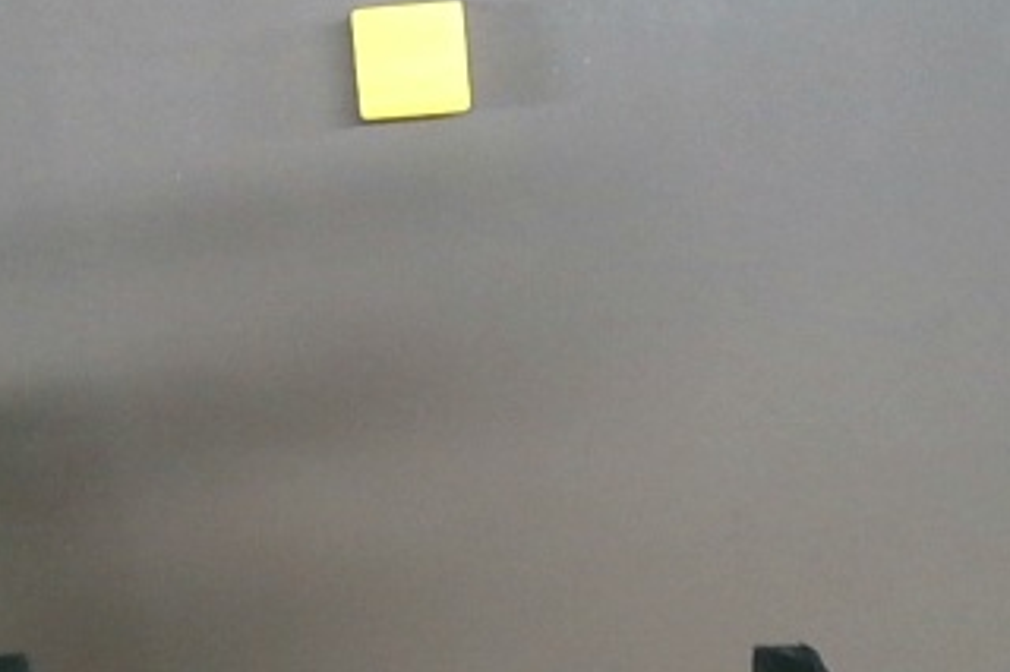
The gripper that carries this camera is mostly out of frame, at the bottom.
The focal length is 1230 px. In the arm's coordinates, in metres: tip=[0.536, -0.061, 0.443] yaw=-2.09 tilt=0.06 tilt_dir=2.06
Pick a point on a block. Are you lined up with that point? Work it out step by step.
Block: at (411, 61)
Where the gripper would land: (471, 197)
Error right in the picture ≈ -0.025 m
Error up in the picture ≈ 0.068 m
Picture right, in the arm's axes = (cos(yaw), sin(yaw)) = (cos(-2.09), sin(-2.09)) = (-0.496, -0.868)
Picture up, in the arm's axes = (-sin(yaw), cos(yaw)) = (0.868, -0.496)
Move = error right × picture right + error up × picture up = -0.025 × (-0.496, -0.868) + 0.068 × (0.868, -0.496) = (0.071, -0.012) m
Target = tip + move = (0.536, -0.061) + (0.071, -0.012) = (0.607, -0.073) m
Distance to move = √(0.071² + (-0.012)²) = 0.072 m
Lined up (within 0.02 m)? 0.072 ≥ 0.02, so no
